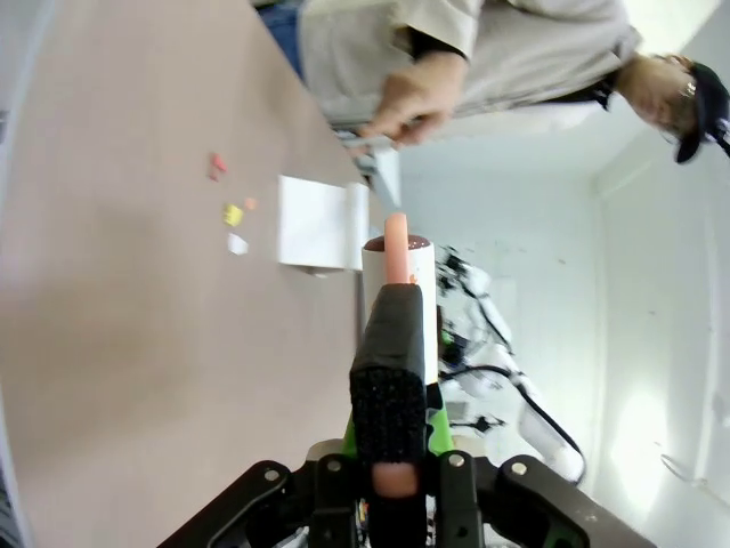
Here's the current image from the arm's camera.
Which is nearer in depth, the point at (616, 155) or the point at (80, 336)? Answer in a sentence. In this photo, of the point at (616, 155) and the point at (80, 336), the one closer to the camera is the point at (80, 336).
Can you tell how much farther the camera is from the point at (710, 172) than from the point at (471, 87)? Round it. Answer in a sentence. From the camera, the point at (710, 172) is more distant than the point at (471, 87) by 44 in.
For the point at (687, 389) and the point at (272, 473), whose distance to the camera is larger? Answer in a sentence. For the point at (687, 389) versus the point at (272, 473), the deeper object is the point at (687, 389).
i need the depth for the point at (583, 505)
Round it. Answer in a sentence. The distance between the lens and the point at (583, 505) is 3 in.
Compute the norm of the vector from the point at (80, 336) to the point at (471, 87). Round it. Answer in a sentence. Measured in 3D, the distance from the point at (80, 336) to the point at (471, 87) is 28 in.
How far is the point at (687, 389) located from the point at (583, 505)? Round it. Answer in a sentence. In the real scene, the point at (687, 389) and the point at (583, 505) are separated by 117 in, point to point.
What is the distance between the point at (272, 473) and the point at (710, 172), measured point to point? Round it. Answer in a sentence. The distance separating the point at (272, 473) and the point at (710, 172) is roughly 110 in.
